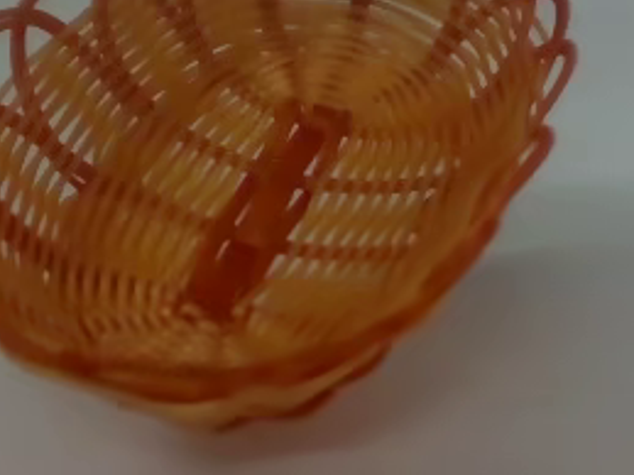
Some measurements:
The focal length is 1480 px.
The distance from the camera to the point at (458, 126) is 14.4 inches.
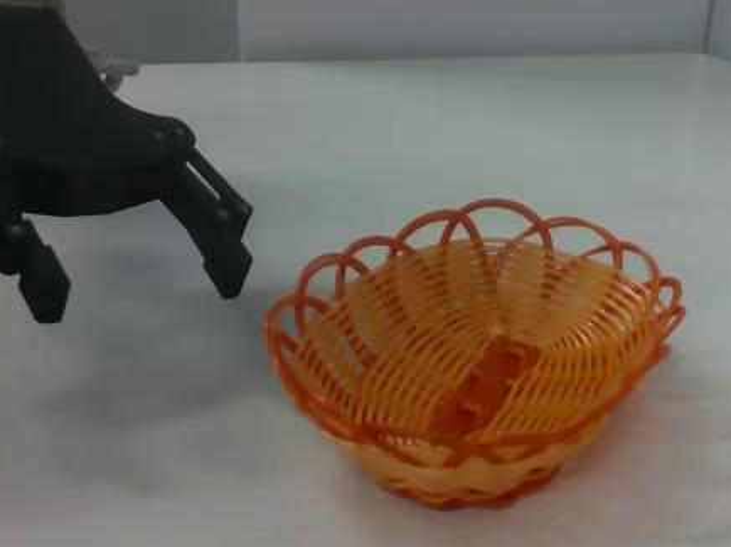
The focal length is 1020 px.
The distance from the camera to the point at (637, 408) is 14.7 inches.
